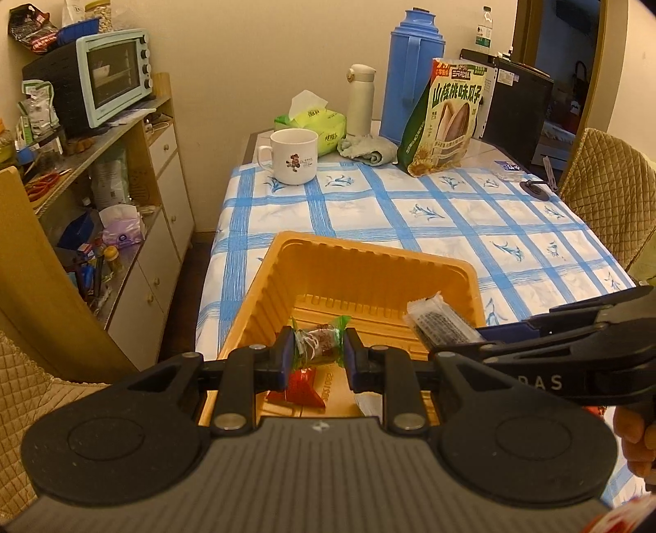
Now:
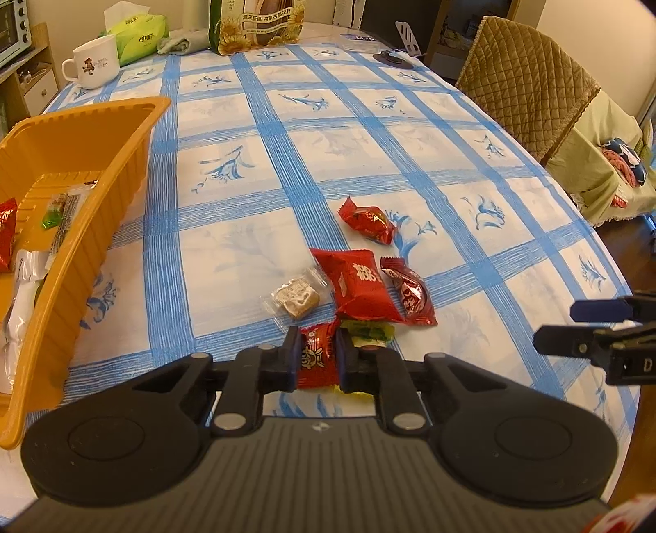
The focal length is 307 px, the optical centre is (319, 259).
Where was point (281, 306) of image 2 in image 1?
hidden
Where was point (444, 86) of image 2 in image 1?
[575, 220]
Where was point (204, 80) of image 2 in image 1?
[418, 210]
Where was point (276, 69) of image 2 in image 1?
[469, 206]
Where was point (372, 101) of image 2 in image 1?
[545, 248]
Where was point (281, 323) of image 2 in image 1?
hidden
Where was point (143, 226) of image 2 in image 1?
hidden
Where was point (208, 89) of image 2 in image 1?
[431, 225]
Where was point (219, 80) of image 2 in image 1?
[433, 214]
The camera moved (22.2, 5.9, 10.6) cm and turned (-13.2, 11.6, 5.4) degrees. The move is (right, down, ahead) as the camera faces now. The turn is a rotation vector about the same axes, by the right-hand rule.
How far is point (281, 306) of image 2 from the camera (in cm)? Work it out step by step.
In image 1: hidden, so can't triangulate
Depth by eye ≈ 18.0 cm
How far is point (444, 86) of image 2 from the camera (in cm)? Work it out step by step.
In image 1: (575, 220)
Lens distortion: too large to triangulate
Depth by eye ≈ 48.3 cm
